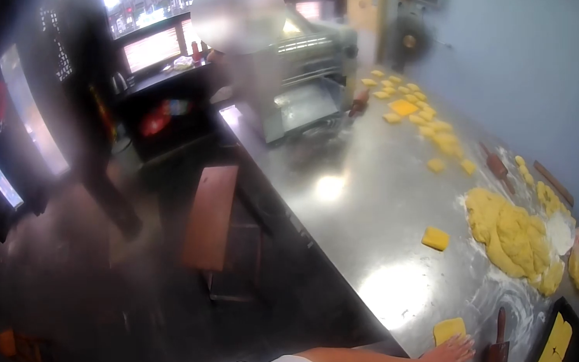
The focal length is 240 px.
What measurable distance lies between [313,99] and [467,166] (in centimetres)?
74.2

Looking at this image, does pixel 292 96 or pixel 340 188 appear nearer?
pixel 340 188

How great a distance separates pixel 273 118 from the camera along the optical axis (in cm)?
87.0

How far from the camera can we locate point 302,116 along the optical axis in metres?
0.98

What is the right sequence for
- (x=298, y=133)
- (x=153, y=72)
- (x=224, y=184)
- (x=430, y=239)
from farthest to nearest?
(x=153, y=72) > (x=224, y=184) > (x=298, y=133) > (x=430, y=239)

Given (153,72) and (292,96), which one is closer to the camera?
(292,96)

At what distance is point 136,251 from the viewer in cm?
163.6

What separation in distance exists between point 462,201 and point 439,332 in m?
0.49

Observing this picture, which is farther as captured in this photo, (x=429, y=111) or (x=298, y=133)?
(x=429, y=111)

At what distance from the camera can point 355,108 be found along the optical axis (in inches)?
42.43

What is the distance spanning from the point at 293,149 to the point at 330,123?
233 mm

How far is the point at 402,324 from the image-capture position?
18.34 inches

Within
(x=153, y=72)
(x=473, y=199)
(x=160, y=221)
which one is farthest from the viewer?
(x=153, y=72)

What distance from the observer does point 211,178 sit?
1095mm

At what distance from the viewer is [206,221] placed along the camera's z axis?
0.92 metres

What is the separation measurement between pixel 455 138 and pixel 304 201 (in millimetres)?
812

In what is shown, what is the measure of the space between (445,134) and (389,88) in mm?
458

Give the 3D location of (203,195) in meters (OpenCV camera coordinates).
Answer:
(-0.385, 0.066, 1.022)

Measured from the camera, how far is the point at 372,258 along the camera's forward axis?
2.006 feet

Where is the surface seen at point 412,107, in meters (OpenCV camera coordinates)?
(0.646, -0.388, 1.101)

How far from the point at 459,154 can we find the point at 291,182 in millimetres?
739

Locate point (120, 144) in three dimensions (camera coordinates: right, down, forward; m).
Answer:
(-1.827, -0.381, 2.086)

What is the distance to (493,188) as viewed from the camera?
749 mm
